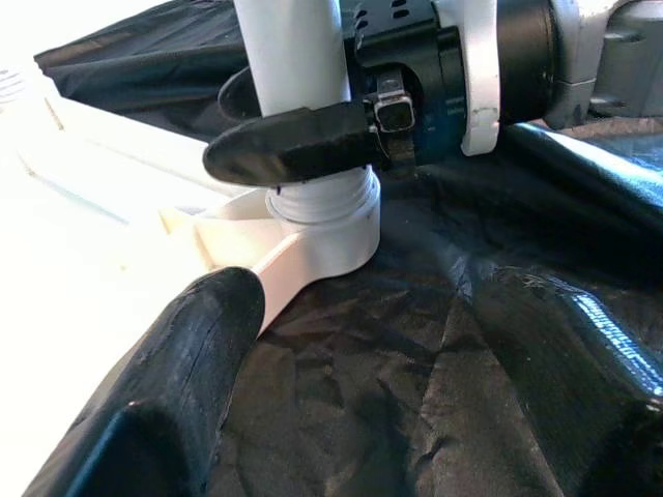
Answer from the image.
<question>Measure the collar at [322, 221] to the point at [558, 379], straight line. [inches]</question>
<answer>5.2in.</answer>
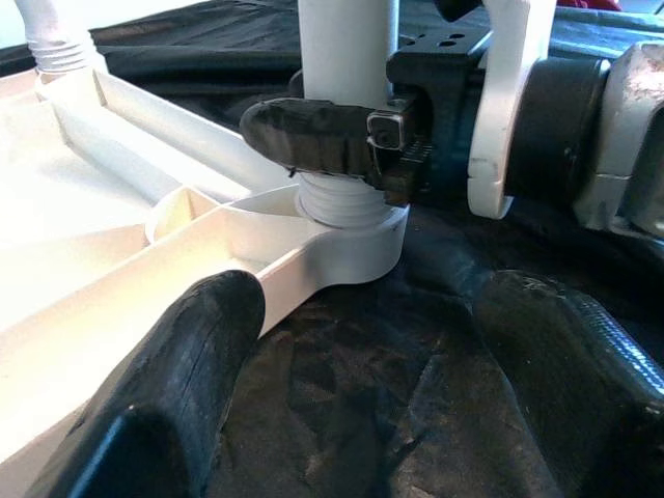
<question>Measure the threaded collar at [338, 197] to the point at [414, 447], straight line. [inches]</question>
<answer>4.2in.</answer>
